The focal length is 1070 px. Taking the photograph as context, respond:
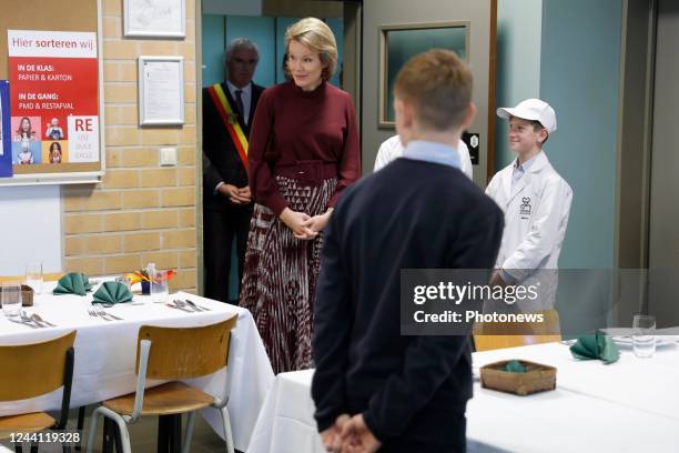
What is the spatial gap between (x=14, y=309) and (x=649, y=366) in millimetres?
2246

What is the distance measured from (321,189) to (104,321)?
1.35m

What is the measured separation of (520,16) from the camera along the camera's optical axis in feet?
19.5

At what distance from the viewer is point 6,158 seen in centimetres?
522

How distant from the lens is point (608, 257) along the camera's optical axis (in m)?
6.17

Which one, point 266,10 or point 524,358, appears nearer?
point 524,358

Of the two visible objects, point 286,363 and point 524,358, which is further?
point 286,363

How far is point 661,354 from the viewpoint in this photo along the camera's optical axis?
130 inches

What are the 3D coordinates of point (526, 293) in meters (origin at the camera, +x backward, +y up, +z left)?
(-4.45, -0.28, -0.78)

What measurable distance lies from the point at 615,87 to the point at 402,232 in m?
4.42

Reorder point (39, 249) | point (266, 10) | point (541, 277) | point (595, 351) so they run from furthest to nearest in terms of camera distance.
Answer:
point (266, 10) > point (39, 249) > point (541, 277) > point (595, 351)

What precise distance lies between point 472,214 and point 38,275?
2.73m

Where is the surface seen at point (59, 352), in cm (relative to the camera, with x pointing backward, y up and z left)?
(-353, -42, 93)

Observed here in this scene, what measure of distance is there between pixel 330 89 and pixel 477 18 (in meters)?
1.34

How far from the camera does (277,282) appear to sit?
4844 mm

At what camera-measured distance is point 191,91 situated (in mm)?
5781

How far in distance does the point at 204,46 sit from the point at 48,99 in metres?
2.57

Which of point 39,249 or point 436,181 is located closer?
point 436,181

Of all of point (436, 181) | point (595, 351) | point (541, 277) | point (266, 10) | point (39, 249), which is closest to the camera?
point (436, 181)

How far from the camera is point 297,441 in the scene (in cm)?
281

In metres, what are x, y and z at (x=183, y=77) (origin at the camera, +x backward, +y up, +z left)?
(-5.74, 0.80, 0.84)

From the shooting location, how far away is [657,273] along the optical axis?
606cm

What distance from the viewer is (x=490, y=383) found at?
9.16ft
